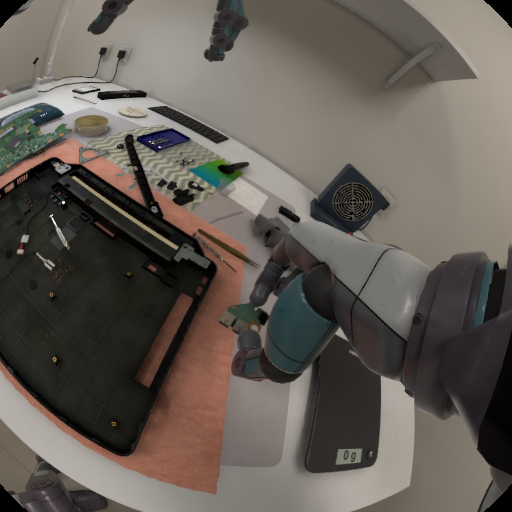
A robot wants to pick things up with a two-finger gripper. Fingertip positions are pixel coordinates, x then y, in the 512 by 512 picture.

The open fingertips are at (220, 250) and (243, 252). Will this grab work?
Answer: No

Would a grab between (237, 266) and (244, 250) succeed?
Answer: Yes

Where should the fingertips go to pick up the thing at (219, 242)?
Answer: [[230, 261], [234, 242]]

